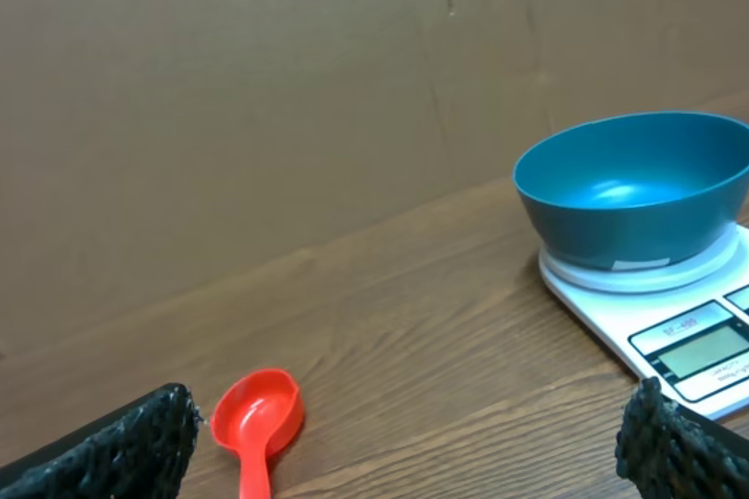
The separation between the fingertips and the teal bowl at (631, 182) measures 37.3 cm.
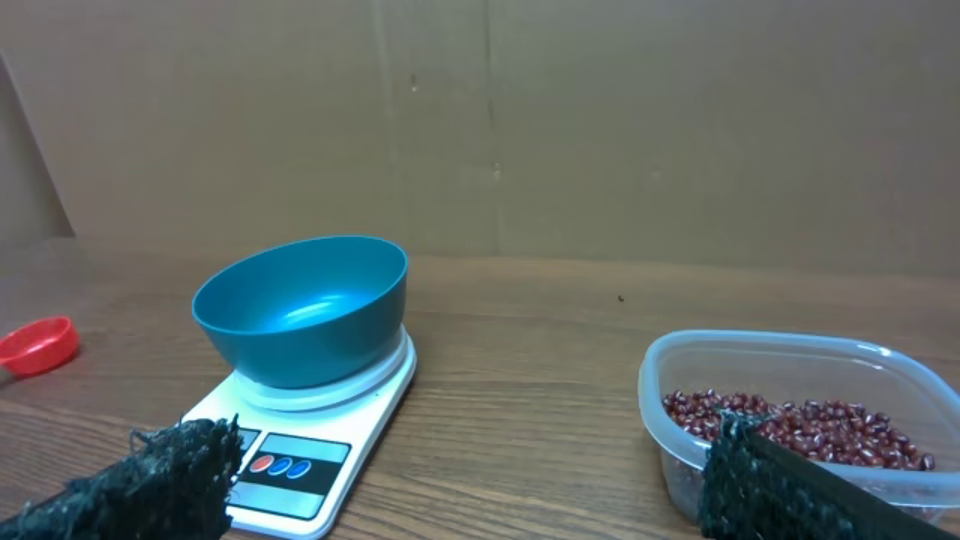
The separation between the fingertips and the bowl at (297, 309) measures 39.7 cm.
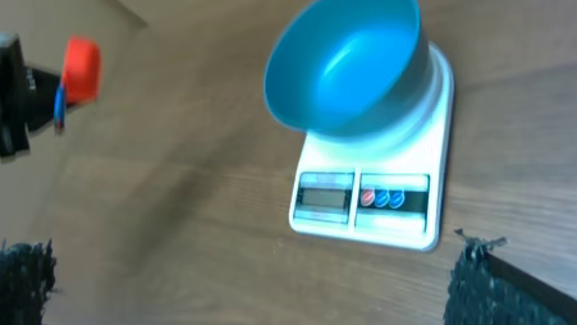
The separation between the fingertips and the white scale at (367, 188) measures 31.3 cm.
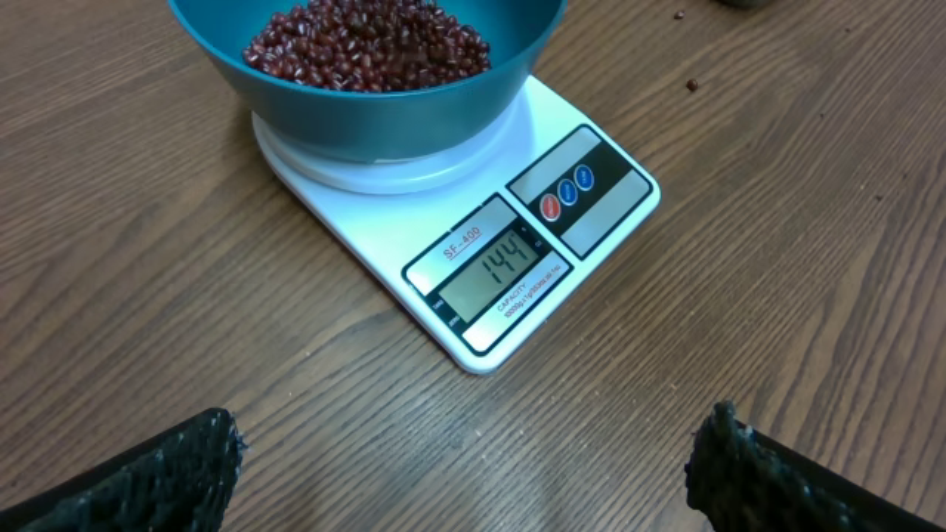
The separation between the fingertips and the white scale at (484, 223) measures 15.5 cm.
